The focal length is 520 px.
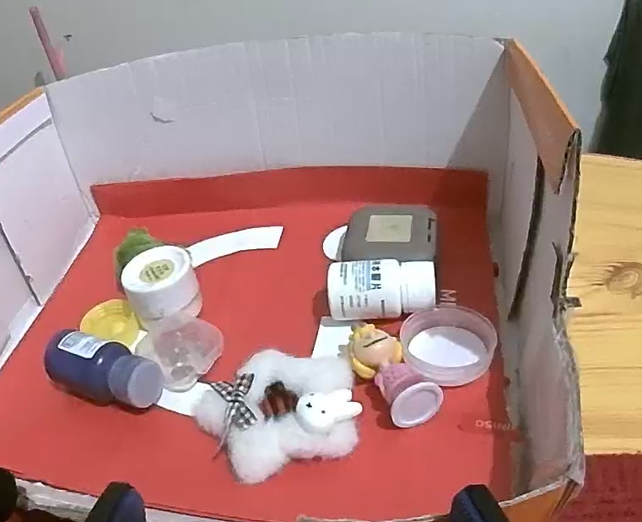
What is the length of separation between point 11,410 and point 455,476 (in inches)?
8.23

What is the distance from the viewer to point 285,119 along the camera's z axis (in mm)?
290

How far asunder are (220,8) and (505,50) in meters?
1.015

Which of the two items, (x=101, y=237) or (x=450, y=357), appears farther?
(x=101, y=237)

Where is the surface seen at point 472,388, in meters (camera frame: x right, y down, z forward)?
(0.062, 0.050, 0.201)

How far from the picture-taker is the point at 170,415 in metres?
0.208

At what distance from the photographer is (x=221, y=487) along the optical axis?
17.7 centimetres

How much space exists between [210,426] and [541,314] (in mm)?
136

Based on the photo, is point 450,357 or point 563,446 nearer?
point 563,446

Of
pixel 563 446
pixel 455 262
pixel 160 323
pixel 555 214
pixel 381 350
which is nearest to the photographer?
pixel 563 446

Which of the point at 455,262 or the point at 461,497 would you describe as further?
the point at 455,262

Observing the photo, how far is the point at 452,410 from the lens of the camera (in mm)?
192

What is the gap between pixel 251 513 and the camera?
0.546 ft

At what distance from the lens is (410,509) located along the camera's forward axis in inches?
6.18

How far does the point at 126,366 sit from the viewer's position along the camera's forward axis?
201 millimetres

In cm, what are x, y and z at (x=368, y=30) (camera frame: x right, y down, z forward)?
(10.7, -51.7, 108.0)

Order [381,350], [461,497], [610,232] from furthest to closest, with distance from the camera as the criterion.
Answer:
[610,232] → [381,350] → [461,497]

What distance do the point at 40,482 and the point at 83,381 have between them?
4.9 centimetres

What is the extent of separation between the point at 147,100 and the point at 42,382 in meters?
0.173

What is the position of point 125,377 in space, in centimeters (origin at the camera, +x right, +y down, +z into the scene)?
(-8.1, 4.6, 19.9)

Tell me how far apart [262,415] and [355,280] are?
0.244 feet

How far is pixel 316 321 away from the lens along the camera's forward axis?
248mm

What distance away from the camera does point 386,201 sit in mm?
305
